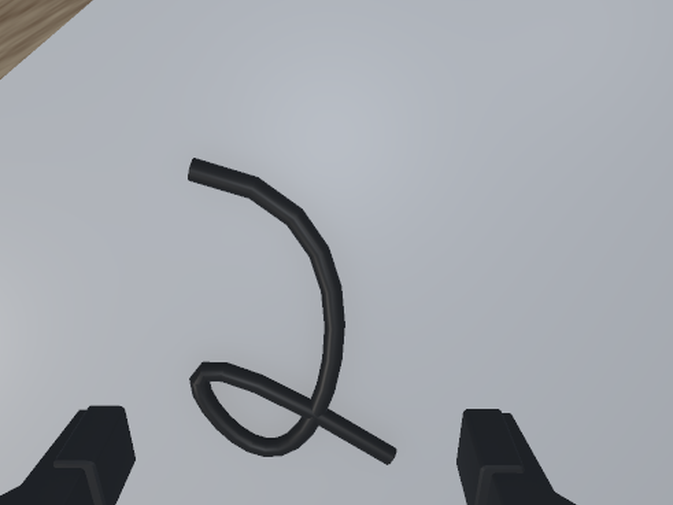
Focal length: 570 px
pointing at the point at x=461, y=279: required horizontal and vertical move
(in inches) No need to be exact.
right: 2 / up: 1
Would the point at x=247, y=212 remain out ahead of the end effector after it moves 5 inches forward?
no
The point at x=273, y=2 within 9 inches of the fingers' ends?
yes
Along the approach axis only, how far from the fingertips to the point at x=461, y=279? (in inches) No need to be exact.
2
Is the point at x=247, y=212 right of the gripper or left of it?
left
